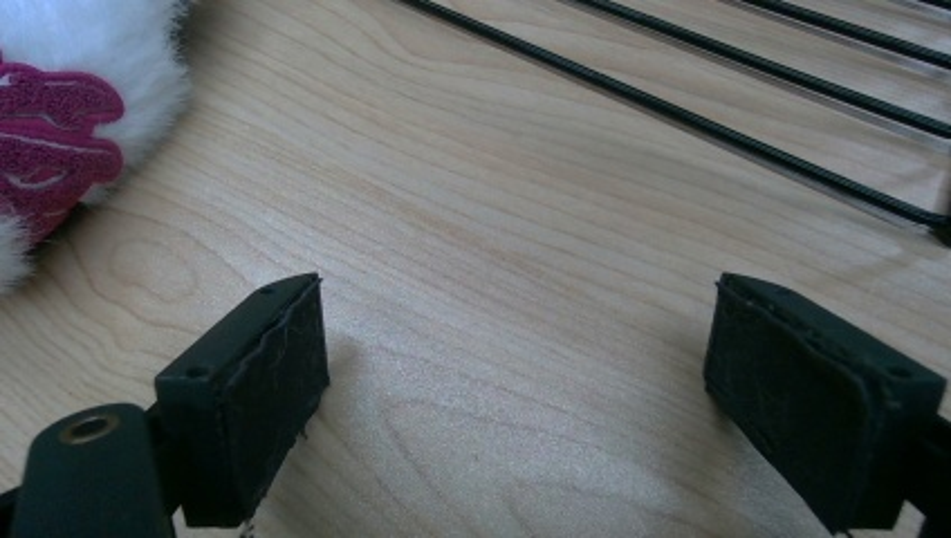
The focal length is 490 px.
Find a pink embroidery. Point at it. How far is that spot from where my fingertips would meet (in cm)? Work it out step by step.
Where the fingertips would meet: at (513, 297), depth ≈ 11.2 cm
Pink embroidery: at (57, 160), depth ≈ 11.0 cm
Forward = object depth - fingertip depth = 11.0 - 11.2 = -0.2 cm
Right of the fingertips ≈ -10.4 cm
Down from the fingertips ≈ -3.1 cm
Total distance = √(forward² + right² + down²) = √((-0.2)² + (-10.4)² + (-3.1)²) = 10.9 cm
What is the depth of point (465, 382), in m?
0.10
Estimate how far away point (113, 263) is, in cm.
11.4
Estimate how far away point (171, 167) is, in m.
0.13
